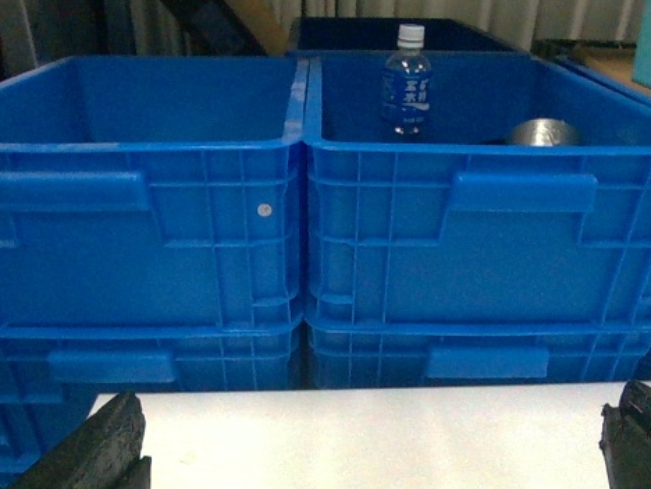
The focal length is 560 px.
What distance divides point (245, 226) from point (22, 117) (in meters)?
0.353

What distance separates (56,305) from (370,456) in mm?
277

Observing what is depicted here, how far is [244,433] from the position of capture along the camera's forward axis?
0.435 m

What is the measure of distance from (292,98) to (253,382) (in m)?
0.261

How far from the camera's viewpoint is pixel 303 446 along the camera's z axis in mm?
423

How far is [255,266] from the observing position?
0.439 m

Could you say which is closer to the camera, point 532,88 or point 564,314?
point 564,314

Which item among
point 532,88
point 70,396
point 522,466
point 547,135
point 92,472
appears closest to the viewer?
point 92,472

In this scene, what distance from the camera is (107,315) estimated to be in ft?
1.499

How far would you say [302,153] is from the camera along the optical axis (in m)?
0.418

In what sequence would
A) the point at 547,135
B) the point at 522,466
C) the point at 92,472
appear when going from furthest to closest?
the point at 547,135
the point at 522,466
the point at 92,472

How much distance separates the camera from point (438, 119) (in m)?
0.804

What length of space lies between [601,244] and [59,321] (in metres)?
0.440

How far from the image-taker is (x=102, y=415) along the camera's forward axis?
0.089m

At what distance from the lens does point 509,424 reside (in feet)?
1.455

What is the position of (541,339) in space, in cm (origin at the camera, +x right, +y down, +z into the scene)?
(18.7, 8.2, 48.0)

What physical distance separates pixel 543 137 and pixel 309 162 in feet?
1.070

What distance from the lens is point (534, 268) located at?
44.9 centimetres

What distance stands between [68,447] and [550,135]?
0.621 meters

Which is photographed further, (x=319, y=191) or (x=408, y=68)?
(x=408, y=68)

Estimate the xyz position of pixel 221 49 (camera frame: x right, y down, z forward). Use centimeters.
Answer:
(-21.5, -40.4, 119.9)

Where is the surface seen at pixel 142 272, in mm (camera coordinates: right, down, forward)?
(-142, 22, 438)

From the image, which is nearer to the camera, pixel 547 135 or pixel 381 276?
pixel 381 276
